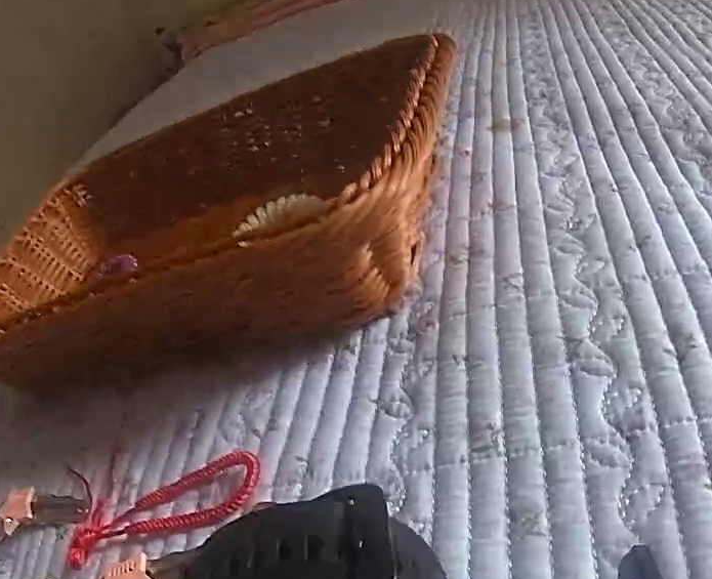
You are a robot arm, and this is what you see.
From this vantage point, how far off is the black watch strap near [300, 559]?
0.108 metres.

From this vantage point, how far off is point [352, 408]?
0.213 metres.

From this vantage point, how far off is point [386, 430]?
0.197 metres.

From this vantage point, how far off is point [172, 458]?
0.230 metres.

From this vantage point, how far off is point [592, 139]?
0.299 metres.

